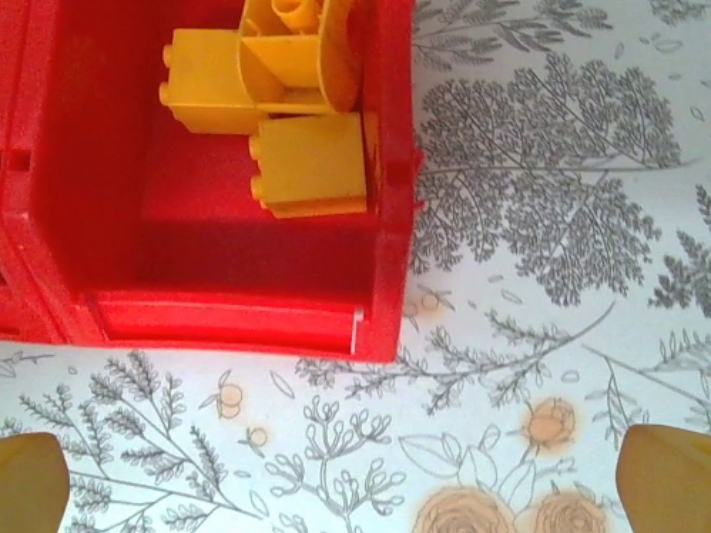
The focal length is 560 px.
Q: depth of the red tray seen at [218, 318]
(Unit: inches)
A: Roughly 7.6 in.
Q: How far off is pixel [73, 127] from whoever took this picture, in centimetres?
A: Pixel [73, 127] sits about 17.6 cm away.
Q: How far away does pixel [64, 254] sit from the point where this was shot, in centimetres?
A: Roughly 17.5 cm.
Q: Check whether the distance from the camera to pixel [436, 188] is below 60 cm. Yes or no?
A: Yes
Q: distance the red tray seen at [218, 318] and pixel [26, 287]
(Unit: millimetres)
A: Close to 63 mm.
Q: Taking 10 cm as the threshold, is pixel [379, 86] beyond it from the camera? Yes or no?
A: Yes
